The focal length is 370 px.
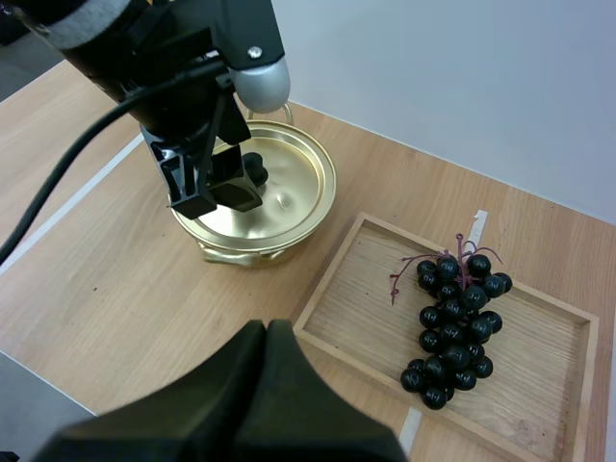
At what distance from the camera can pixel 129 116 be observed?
0.527 m

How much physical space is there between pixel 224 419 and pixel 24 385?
1.319 meters

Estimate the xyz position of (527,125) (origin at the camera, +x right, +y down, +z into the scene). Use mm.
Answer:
(240, -121, 408)

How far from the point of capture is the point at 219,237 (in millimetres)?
342

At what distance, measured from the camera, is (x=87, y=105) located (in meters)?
0.538

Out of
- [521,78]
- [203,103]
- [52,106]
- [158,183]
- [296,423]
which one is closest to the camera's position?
[296,423]

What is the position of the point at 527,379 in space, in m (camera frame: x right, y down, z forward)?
(0.204, 0.136, 0.347)

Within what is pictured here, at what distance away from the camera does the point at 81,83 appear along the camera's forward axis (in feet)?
1.846

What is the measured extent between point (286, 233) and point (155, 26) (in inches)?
7.98

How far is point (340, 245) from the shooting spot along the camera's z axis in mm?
427

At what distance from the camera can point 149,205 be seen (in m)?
0.449

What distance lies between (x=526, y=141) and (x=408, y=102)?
14.3 cm

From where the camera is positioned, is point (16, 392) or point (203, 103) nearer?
point (203, 103)

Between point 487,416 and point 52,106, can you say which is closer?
point 487,416

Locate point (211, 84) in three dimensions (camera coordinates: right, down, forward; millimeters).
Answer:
(-57, -87, 214)

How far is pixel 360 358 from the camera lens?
0.353m

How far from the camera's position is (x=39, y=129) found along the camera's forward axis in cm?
51.0

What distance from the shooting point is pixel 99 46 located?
6.84 inches

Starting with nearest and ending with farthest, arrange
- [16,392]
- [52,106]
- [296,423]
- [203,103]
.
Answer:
[296,423]
[203,103]
[52,106]
[16,392]

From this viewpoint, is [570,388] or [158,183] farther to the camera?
[158,183]

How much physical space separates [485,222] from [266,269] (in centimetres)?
26.8

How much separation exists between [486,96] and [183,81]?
34.3 centimetres

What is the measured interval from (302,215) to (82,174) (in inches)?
12.11
